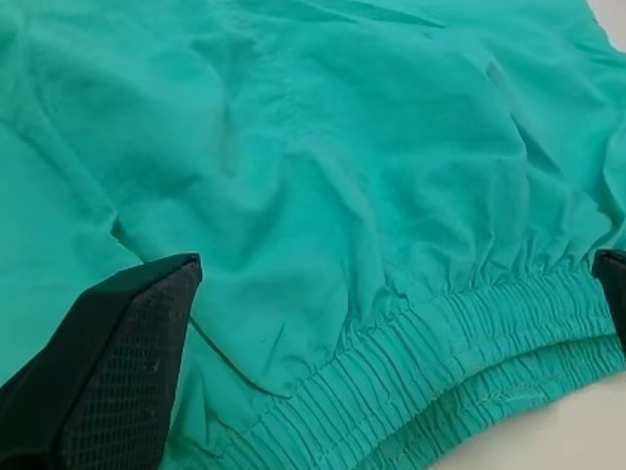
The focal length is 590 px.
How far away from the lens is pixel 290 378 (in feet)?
0.473

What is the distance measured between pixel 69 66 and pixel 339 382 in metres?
0.111

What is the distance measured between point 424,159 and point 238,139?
0.067 meters

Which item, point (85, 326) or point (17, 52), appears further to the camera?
point (17, 52)

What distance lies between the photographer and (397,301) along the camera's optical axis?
16.7 centimetres

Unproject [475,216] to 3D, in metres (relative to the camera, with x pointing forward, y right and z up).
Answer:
(0.194, 0.055, 0.006)

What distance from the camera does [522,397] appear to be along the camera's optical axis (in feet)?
0.560

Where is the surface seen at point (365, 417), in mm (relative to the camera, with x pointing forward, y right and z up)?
(145, 13, -45)

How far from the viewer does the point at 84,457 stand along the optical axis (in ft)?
0.205

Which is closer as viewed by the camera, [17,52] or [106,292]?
[106,292]

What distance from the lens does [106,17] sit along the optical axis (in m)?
0.183

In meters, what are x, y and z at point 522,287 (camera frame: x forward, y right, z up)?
(0.191, 0.069, -0.017)

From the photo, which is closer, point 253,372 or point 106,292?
point 106,292

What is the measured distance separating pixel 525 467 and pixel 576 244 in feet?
0.274

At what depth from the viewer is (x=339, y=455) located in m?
0.138

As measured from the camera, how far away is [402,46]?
22.4 centimetres

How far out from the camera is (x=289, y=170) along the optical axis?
181 millimetres

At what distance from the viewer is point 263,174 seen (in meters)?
0.175

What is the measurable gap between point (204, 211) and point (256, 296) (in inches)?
1.16

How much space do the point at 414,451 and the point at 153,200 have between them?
0.308ft

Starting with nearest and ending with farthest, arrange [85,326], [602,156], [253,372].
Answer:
1. [85,326]
2. [253,372]
3. [602,156]

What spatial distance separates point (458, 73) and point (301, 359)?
0.436ft

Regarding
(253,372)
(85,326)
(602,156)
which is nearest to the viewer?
(85,326)
